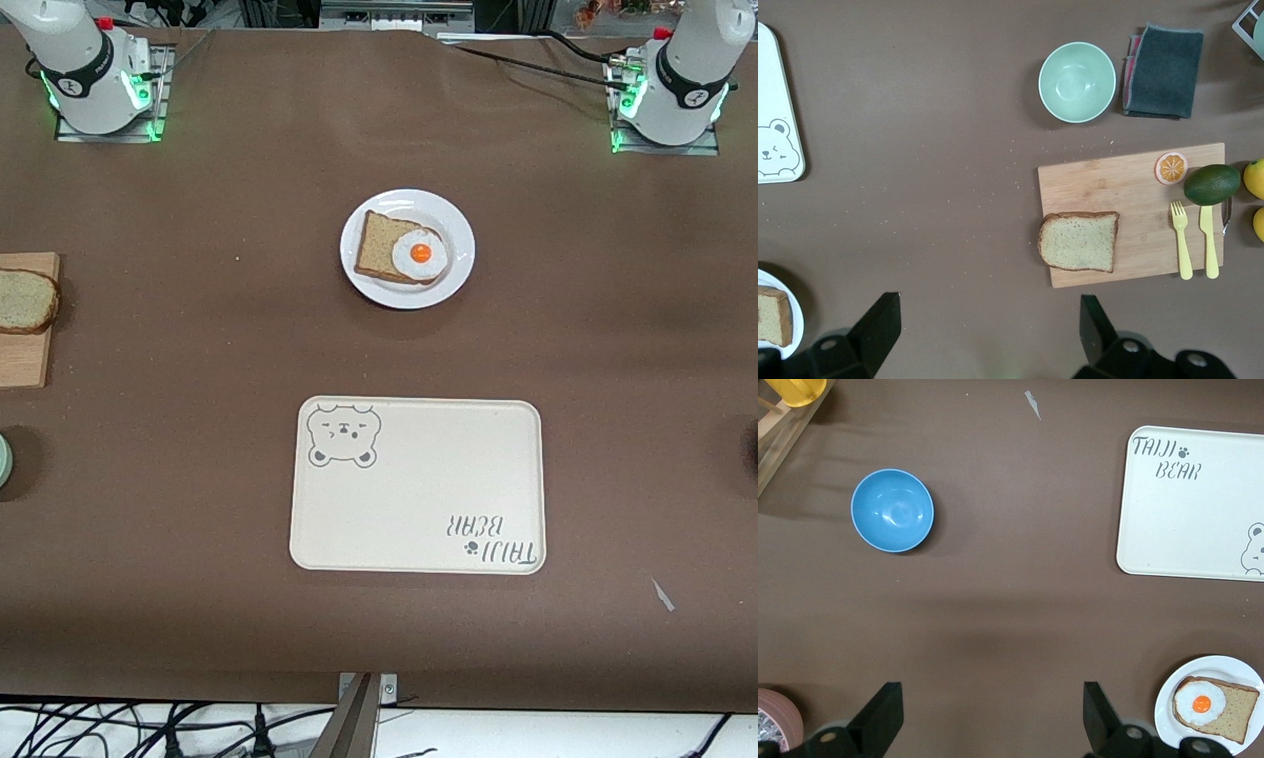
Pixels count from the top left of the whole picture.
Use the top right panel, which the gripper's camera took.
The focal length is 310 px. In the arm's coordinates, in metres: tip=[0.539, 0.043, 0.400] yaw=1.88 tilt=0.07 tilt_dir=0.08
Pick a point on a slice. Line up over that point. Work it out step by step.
Slice: pixel (1079, 240)
Where the gripper would land: (1008, 181)
Error right in the image ≈ 0.127 m
Error up in the image ≈ -0.105 m
Image right, in the arm's axes = (cos(yaw), sin(yaw)) = (cos(1.88), sin(1.88)) = (-0.304, 0.953)
Image up, in the arm's axes = (-sin(yaw), cos(yaw)) = (-0.953, -0.304)
Move = error right × image right + error up × image up = 0.127 × (-0.304, 0.953) + (-0.105) × (-0.953, -0.304) = (0.061, 0.153) m
Target = tip + move = (0.539, 0.043) + (0.061, 0.153) = (0.600, 0.196) m
Distance to move = √(0.061² + 0.153²) = 0.165 m
Lined up already (within 0.02 m)? 0.165 ≥ 0.02, so no
